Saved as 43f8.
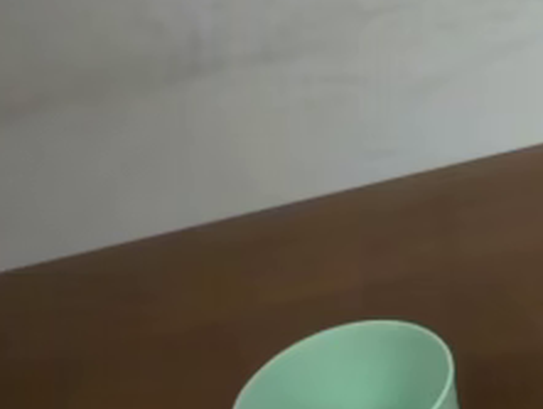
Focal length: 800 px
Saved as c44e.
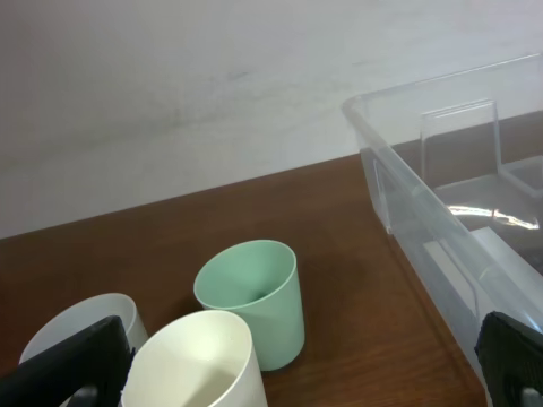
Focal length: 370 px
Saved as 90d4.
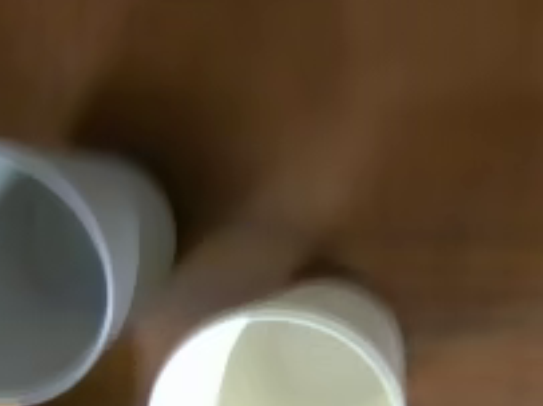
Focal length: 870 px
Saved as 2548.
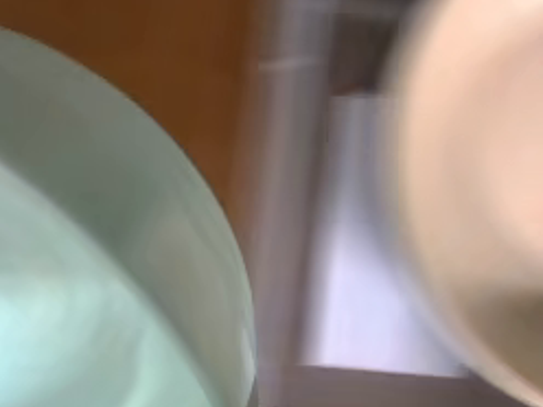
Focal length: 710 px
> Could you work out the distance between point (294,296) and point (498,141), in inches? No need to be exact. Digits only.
5
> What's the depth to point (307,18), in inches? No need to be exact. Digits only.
13
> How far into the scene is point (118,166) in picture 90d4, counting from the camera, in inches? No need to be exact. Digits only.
13
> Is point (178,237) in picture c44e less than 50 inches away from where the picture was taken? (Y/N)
Y
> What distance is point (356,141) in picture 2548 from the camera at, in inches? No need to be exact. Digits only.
13
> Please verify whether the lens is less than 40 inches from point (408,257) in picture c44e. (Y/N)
Y
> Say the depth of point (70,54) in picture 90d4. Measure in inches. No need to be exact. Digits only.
14
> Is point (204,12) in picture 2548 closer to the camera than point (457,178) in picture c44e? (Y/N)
Y
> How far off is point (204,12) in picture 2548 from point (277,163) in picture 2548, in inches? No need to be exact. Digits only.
3
